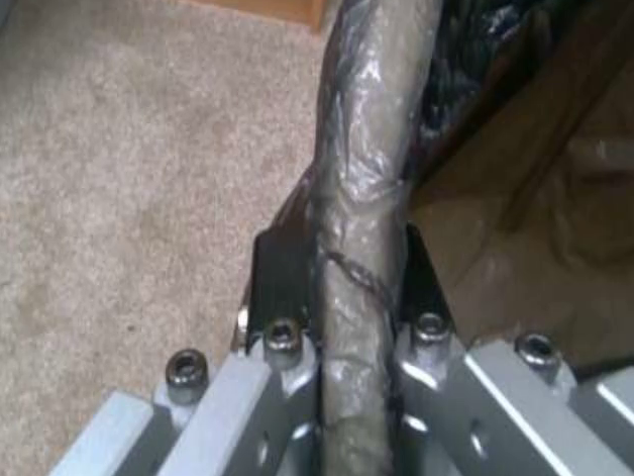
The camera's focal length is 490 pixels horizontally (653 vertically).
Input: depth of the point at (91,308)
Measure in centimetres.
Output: Approx. 44.1 cm.
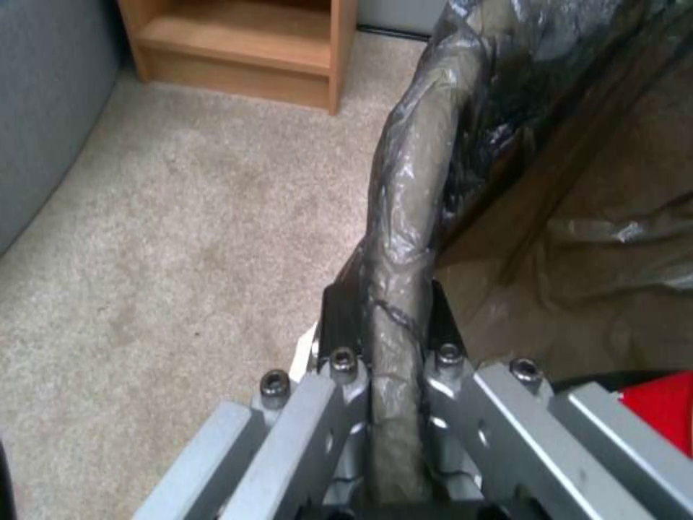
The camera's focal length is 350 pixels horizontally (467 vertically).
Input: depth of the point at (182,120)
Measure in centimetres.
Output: Approx. 65.2 cm.
